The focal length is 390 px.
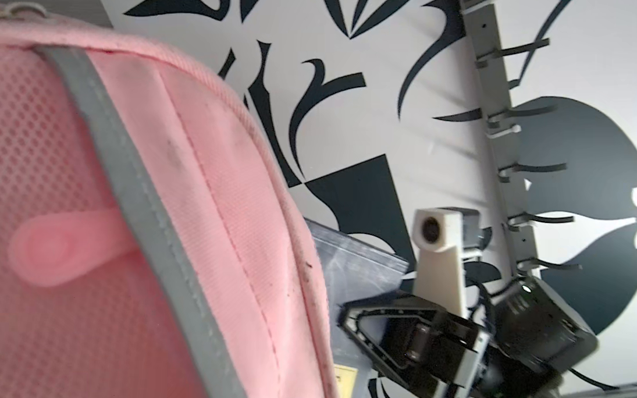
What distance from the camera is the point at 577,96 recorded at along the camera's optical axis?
23.38 inches

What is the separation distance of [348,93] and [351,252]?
1.177 feet

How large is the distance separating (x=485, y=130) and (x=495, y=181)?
0.073m

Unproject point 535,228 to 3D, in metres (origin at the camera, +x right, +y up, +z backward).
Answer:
(0.324, -0.047, -0.660)

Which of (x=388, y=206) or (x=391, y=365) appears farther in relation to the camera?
(x=388, y=206)

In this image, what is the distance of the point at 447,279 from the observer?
32.7 cm

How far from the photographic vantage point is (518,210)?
0.625 metres

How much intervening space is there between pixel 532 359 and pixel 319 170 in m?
0.388

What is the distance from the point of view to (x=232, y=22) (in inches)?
22.74

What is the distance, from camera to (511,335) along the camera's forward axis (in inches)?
13.94

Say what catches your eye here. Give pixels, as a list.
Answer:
- grey reflective strip [160, 242]

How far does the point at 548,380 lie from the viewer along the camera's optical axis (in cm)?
36.0

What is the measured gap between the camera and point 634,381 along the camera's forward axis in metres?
0.754

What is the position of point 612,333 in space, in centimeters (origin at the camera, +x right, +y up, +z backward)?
(48.0, -21.5, -72.3)

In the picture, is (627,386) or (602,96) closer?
(602,96)

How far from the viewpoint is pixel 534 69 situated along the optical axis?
58.4cm

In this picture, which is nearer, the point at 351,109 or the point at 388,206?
the point at 351,109

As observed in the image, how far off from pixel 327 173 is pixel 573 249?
390 millimetres
